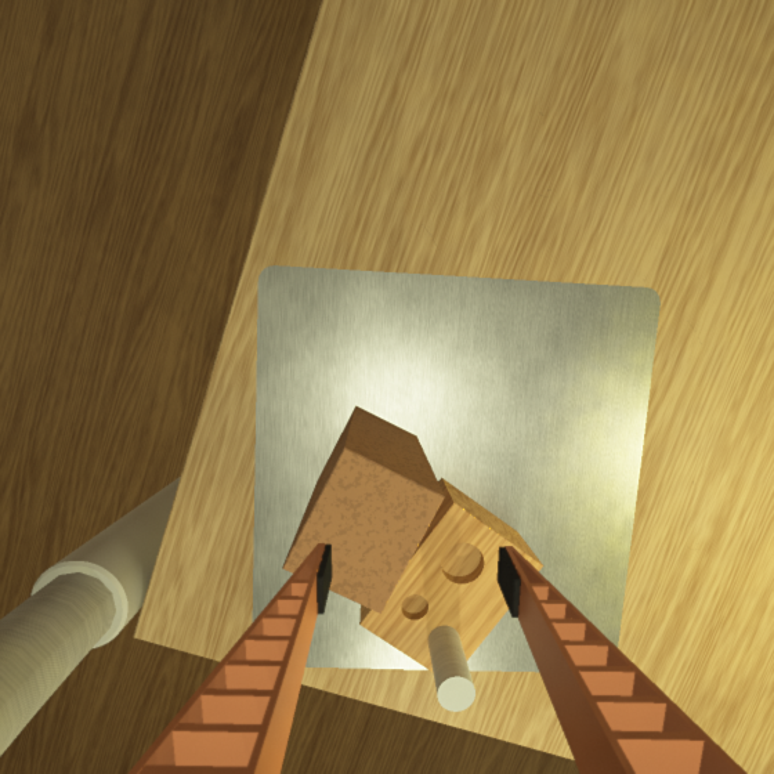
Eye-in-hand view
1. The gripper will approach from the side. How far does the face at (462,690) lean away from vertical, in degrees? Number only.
90
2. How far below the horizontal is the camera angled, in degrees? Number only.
83
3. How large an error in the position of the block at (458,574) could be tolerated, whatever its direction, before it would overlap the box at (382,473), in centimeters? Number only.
3.2
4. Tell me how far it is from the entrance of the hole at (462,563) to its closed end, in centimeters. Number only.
1.1
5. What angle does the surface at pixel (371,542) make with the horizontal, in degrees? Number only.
0
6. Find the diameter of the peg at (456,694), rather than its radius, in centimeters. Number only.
2.8
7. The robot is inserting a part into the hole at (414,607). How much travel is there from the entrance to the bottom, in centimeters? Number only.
0.9
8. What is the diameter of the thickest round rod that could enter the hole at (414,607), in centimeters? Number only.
2.3
